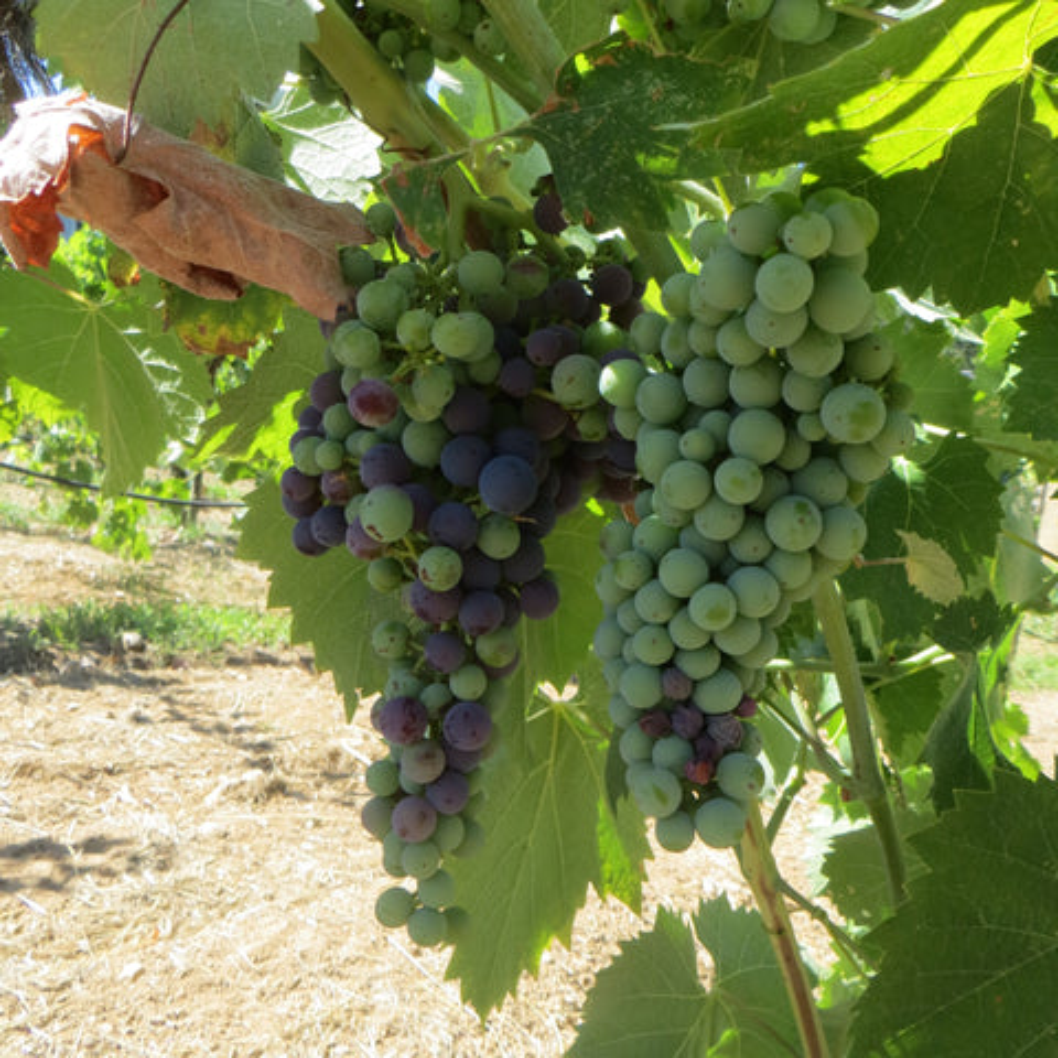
Is the dried leaf at (931,569)'s width under 1 inch?

Yep.

What depth does the camera see the grape at (854,413) at, in inches? Number only.

13

Find the depth of the green grape at (728,278). (Unit: inches) Number only.

13

width check, the green grape at (728,278) vs 0.97 inches: is it wider

Nope.

Depth of the grape stem at (860,732) from the viewer, in inches? Number only.

18

Tell me how long the dried leaf at (931,569) is, end to end. (Unit: inches) Number only.

1

